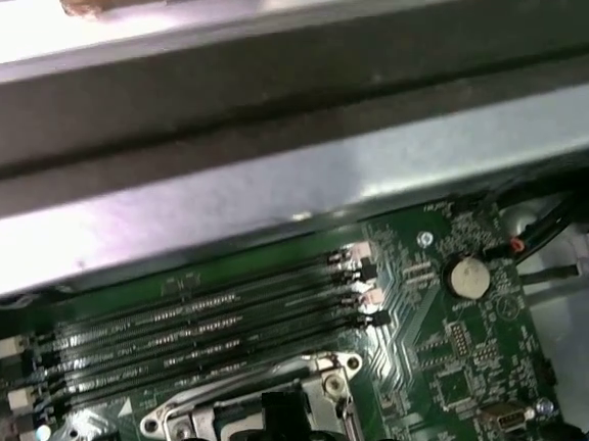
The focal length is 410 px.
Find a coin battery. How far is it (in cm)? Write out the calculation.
Pixel: (465, 277)
Edge pixels: (446, 278), (490, 278)
Apparent size = 490 - 446 = 44 px
Real size ~ 2.2 cm
Distance from the camera = focal length * real size / apparent size = 410 * 2.2 / 44 = 20.5 cm
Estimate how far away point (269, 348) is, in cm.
18.2
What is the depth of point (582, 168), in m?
0.228
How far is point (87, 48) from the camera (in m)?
0.209
